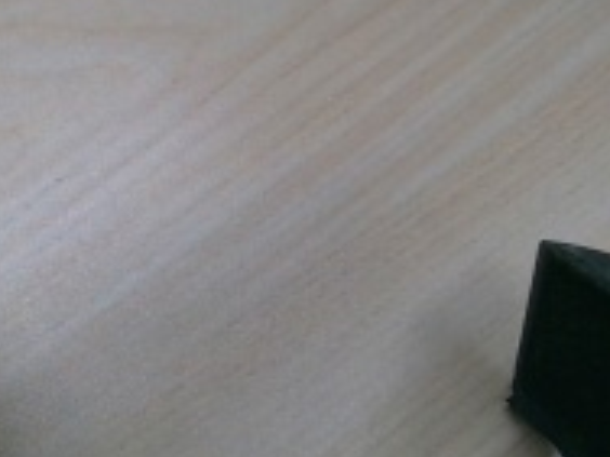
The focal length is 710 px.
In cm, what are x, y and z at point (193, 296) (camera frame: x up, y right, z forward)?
(-1.0, -1.7, 10.4)

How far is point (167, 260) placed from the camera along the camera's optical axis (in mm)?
106

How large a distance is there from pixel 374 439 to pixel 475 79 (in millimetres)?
68

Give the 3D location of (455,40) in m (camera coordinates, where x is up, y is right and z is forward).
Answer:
(0.035, 0.027, 0.138)

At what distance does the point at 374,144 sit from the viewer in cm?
12.4

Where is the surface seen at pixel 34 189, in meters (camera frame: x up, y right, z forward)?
(0.006, -0.043, 0.108)

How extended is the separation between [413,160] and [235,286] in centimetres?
3.8

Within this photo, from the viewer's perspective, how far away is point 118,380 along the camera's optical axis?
9.6 centimetres

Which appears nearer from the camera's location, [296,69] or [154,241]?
[154,241]

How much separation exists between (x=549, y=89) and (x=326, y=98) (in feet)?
0.132

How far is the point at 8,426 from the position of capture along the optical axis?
0.090 meters

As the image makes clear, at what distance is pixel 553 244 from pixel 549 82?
5.8 cm

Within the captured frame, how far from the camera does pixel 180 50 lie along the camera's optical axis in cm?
12.7

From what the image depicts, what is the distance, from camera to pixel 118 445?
0.092 m

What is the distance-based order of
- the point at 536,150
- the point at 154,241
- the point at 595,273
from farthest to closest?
the point at 536,150 > the point at 154,241 > the point at 595,273

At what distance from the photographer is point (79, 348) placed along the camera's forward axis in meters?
0.097

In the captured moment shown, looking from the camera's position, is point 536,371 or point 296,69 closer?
point 536,371

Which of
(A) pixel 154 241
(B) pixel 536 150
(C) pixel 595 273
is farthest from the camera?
(B) pixel 536 150

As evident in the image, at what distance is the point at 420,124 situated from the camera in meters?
0.127

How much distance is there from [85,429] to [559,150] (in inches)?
3.54

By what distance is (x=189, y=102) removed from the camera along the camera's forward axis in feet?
0.399

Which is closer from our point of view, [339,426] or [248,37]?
[339,426]

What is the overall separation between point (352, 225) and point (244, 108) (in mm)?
28
